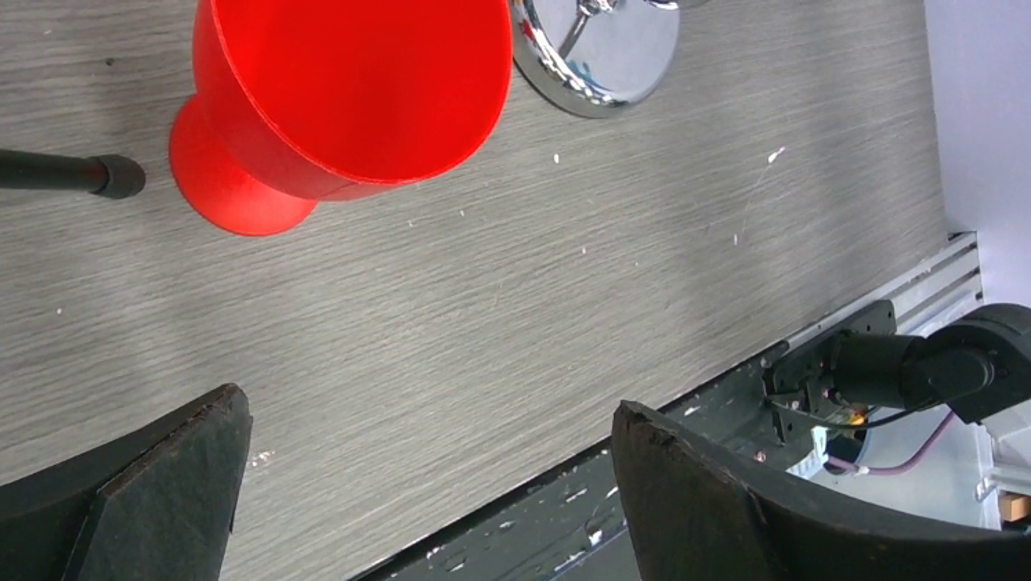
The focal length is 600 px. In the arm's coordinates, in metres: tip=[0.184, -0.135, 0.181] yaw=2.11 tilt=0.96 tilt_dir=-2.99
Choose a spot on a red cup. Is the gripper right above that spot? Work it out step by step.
Red cup: at (348, 100)
Going straight down, the gripper lands at: (272, 367)
Error right in the image ≈ 0.006 m
Error up in the image ≈ 0.104 m
Image right, in the arm's axes = (cos(yaw), sin(yaw)) = (cos(2.11), sin(2.11)) = (-0.513, 0.858)
Image up, in the arm's axes = (-sin(yaw), cos(yaw)) = (-0.858, -0.513)
Move = error right × image right + error up × image up = 0.006 × (-0.513, 0.858) + 0.104 × (-0.858, -0.513) = (-0.092, -0.048) m
Goal = tip + move = (0.184, -0.135) + (-0.092, -0.048) = (0.092, -0.183) m
Length of the move = √((-0.092)² + (-0.048)²) = 0.104 m
Lined up (within 0.02 m)? 0.104 ≥ 0.02, so no
